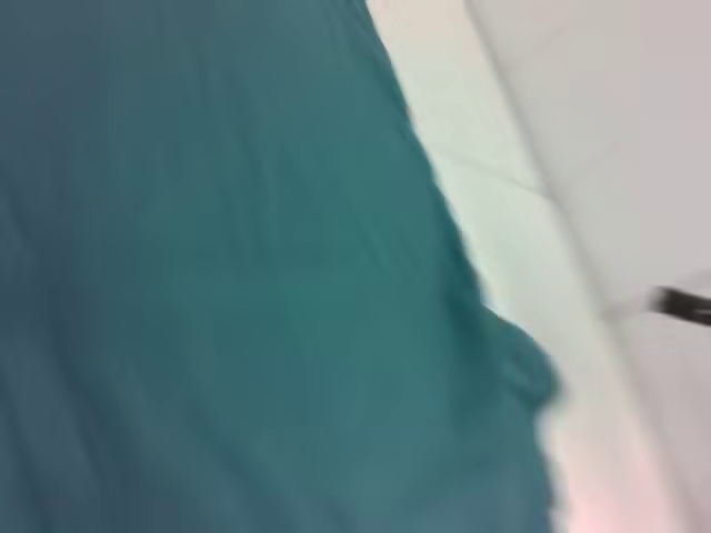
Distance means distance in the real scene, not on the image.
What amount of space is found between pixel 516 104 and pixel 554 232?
0.656ft

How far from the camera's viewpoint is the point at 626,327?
794 mm

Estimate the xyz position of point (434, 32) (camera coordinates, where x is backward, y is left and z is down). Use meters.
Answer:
(-0.795, -0.102, -0.278)

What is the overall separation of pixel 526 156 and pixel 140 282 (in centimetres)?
68.3

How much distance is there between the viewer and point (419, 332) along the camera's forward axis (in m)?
0.456

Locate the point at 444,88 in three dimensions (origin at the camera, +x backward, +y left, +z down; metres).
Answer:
(-0.736, -0.105, -0.198)

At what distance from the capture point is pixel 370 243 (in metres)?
0.458

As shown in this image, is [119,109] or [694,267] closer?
[119,109]

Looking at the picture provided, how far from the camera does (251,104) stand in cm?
42.2

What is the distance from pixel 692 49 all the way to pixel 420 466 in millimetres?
640

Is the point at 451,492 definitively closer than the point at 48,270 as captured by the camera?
No

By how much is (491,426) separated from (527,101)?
57.5 cm

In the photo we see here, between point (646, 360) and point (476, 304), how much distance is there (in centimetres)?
36.2

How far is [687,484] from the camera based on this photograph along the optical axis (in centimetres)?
73.1

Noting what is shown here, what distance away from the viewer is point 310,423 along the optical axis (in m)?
0.333

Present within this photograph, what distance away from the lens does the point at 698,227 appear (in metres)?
0.773

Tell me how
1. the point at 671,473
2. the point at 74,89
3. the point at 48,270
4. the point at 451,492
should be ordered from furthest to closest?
the point at 671,473
the point at 451,492
the point at 74,89
the point at 48,270

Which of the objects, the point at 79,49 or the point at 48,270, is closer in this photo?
the point at 48,270

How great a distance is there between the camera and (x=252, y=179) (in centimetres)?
38.6

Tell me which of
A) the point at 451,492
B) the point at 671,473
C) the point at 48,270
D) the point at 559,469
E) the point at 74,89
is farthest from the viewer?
the point at 671,473

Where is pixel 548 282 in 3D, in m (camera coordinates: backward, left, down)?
(-0.717, -0.211, 0.013)

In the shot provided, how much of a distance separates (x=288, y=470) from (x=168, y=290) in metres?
0.097

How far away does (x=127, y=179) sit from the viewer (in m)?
0.311
